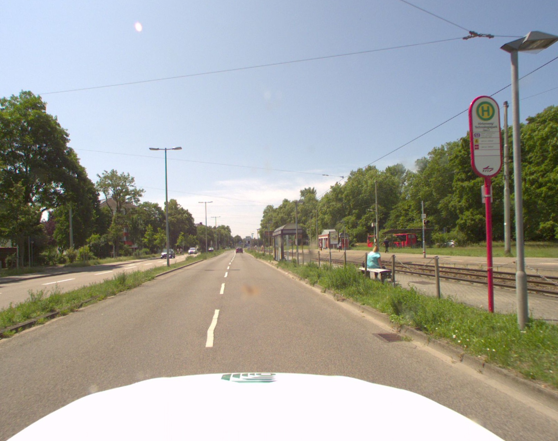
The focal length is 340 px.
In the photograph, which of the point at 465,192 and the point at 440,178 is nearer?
the point at 465,192

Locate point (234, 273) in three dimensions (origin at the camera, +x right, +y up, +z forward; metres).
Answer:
(-2.53, -2.93, 18.23)

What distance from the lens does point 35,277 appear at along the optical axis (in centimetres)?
1949

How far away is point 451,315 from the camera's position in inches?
227

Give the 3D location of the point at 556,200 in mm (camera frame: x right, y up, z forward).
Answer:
(26215, 1659, 35384)

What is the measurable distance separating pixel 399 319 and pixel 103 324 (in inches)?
226

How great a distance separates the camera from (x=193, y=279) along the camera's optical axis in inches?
603

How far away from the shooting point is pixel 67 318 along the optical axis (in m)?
6.70

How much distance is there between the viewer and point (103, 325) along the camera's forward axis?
6148 millimetres

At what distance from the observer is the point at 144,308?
25.8ft

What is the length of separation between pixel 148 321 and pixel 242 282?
7.20 m

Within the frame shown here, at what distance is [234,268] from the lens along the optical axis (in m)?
22.7

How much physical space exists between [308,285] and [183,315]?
650 centimetres

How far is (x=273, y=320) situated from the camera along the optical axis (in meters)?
6.77

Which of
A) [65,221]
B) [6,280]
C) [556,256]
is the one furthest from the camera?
[65,221]

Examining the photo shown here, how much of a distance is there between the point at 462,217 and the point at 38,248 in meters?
50.6

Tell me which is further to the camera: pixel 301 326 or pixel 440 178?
pixel 440 178

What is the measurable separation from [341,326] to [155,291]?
285 inches

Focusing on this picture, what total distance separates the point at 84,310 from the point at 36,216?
20970mm

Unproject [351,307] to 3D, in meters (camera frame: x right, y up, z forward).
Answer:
(1.75, -2.14, 8.42)

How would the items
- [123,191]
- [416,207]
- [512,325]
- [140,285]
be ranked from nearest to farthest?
[512,325], [140,285], [123,191], [416,207]

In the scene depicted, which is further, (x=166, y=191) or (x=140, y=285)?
(x=166, y=191)

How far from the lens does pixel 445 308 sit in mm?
6396
